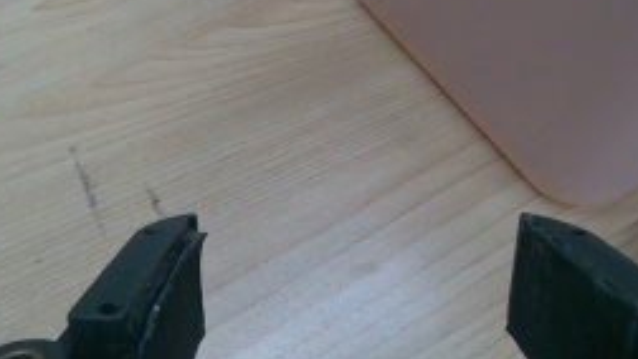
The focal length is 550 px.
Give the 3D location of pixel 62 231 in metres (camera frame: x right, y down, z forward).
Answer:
(-0.093, 0.019, 0.194)

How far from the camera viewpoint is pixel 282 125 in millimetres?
217

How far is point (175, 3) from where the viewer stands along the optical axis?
0.249m

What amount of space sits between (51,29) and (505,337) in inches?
8.74

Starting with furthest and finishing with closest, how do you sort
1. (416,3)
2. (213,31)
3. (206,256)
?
(213,31) → (416,3) → (206,256)

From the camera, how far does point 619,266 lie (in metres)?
0.081

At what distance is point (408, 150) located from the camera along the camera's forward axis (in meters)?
0.212

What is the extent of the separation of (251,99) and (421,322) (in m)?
0.109

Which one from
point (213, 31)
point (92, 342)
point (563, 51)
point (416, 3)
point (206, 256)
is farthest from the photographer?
point (213, 31)

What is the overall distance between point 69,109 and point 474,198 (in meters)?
0.162

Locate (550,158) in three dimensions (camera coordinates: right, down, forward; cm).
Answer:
(7.8, -0.7, 18.9)

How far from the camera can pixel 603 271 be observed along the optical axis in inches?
3.14

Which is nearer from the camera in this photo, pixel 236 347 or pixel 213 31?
pixel 236 347

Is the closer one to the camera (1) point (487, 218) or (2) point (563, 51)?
(2) point (563, 51)

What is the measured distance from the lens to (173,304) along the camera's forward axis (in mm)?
83

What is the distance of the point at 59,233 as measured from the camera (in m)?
0.193

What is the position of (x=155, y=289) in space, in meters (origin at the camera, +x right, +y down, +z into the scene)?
(-0.024, 0.016, 0.078)

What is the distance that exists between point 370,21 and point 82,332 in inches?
8.04

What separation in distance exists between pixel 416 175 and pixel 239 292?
0.078m

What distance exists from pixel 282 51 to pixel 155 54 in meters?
0.053

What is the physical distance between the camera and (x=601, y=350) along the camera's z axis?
7.6cm

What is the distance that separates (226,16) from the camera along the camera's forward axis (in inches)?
9.65

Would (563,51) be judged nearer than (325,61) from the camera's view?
Yes
